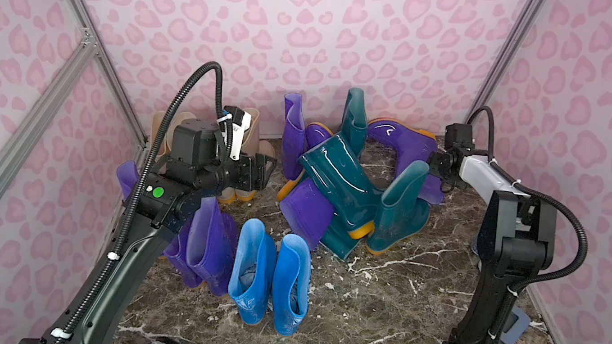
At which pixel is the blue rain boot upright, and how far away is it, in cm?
(249, 284), 61.6 cm
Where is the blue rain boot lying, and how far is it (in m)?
(293, 263), 0.666 m
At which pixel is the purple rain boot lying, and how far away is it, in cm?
(298, 139), 90.7 cm
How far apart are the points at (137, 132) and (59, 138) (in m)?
0.365
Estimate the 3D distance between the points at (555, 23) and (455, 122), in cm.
43.7
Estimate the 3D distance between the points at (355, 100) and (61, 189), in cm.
82.7
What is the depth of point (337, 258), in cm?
93.3
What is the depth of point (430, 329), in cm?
81.8
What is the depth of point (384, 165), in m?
1.152
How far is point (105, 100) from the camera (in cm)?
105.0
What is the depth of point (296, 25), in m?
0.958
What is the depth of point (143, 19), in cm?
93.4
